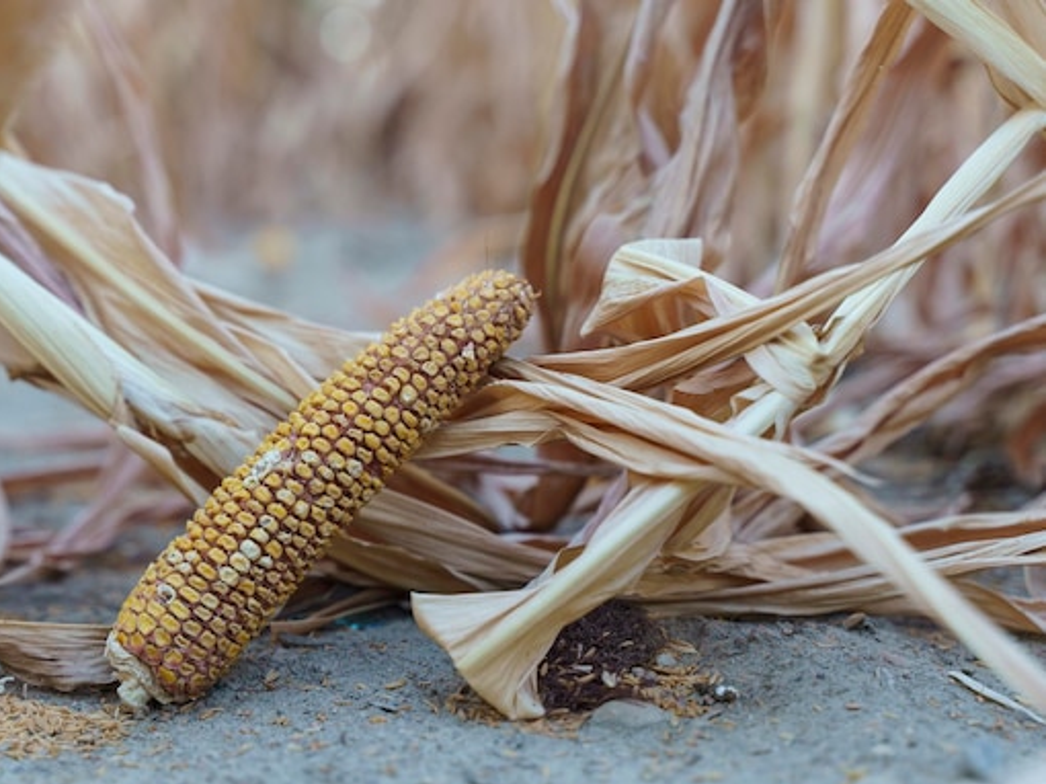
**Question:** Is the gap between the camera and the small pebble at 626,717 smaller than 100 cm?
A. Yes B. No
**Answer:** A.

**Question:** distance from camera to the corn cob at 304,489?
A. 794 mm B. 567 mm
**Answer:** B.

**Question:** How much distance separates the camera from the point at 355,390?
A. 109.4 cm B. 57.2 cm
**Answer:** B.

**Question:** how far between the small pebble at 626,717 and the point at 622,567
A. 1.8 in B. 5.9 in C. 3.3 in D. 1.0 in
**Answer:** A.

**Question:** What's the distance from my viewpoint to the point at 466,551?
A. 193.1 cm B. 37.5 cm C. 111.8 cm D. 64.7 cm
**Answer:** D.

